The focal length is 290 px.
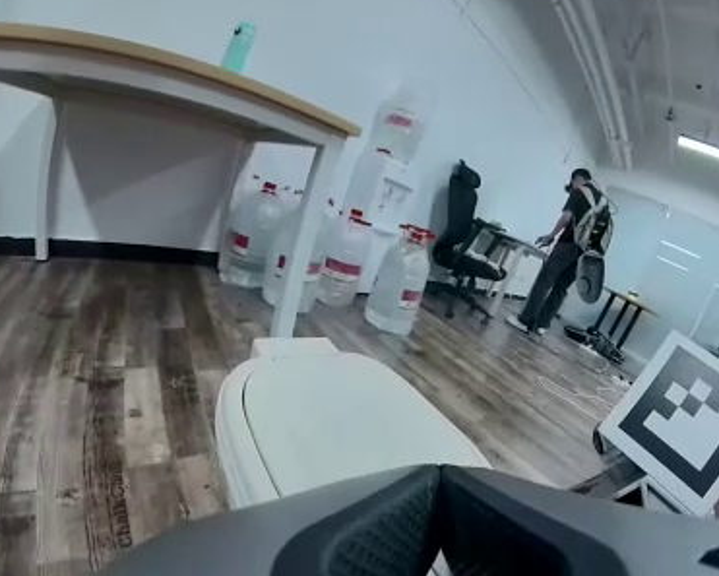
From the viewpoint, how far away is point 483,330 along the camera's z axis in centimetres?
232.6

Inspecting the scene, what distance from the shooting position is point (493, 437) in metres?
0.990

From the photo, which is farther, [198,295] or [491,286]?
[491,286]

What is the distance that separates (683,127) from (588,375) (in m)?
5.057

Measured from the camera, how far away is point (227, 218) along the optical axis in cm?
175.1

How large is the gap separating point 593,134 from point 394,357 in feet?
17.994

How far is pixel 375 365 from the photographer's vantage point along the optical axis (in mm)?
406

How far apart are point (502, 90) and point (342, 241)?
2.419 m

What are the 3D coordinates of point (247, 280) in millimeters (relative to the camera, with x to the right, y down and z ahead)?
(-644, -50, 1734)

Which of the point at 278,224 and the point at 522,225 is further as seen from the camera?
the point at 522,225

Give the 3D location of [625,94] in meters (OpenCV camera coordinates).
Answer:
(3.892, -3.291, 3.095)

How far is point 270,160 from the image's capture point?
69.48 inches

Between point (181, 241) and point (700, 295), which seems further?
point (700, 295)

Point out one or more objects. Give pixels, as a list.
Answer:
- bin [330,423]

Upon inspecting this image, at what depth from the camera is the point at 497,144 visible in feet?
9.115

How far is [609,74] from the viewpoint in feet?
7.519

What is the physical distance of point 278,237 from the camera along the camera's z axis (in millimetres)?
1558

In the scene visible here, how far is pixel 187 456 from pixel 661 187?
669.5 cm
